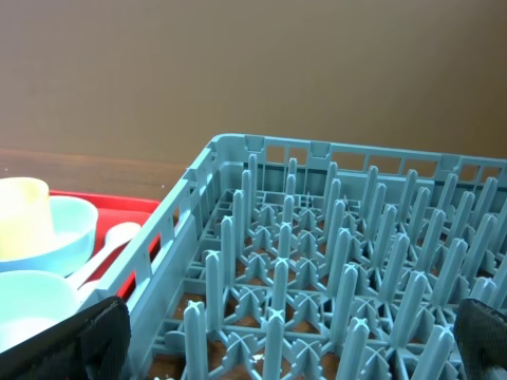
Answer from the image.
(1) From the fingertips, how far forward (along the gripper axis) is the light blue bowl @ [74, 211]?
Solution: 26.5 cm.
(2) Which way is the light blue bowl @ [74, 211] from the fingertips, left or right, and how far?
Solution: 24.8 cm to the left.
